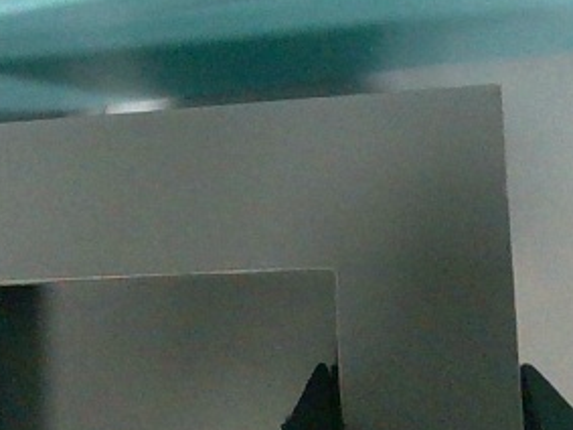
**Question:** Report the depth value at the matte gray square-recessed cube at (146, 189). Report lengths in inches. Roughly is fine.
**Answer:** The matte gray square-recessed cube at (146, 189) sits about 4 in away.

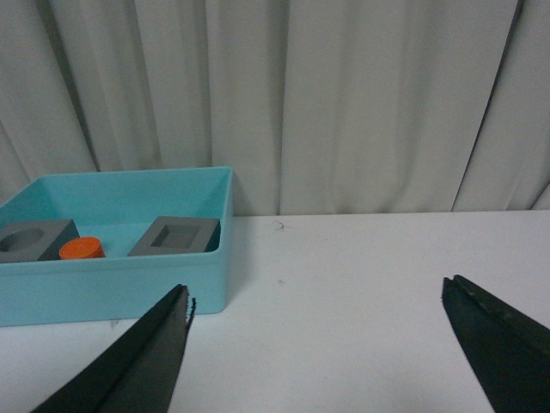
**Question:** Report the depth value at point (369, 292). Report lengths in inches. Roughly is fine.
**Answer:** Point (369, 292) sits about 18 in away.

